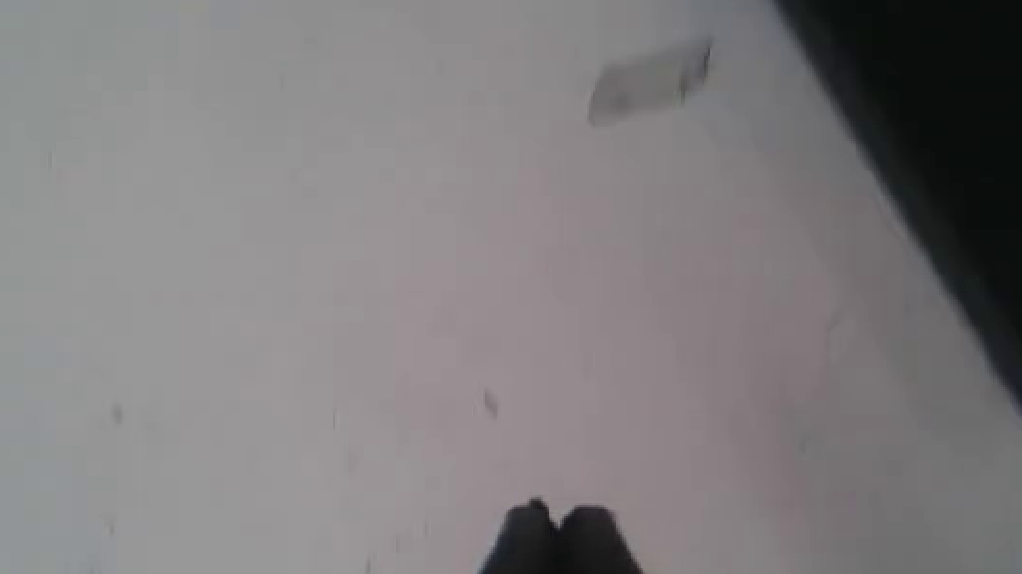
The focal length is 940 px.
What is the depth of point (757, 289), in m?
0.340
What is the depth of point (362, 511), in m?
0.326
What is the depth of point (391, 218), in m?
0.366
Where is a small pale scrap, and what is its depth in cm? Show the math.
Location: (649, 79)
Edge pixels: (590, 101), (709, 64)
Size in the image = sqrt((709 - 590)**2 + (101 - 64)**2) = 125 px
Real size ~ 4.9 cm
Distance = focal length * real size / size in the image = 940 * 4.9 / 125 = 36.8 cm
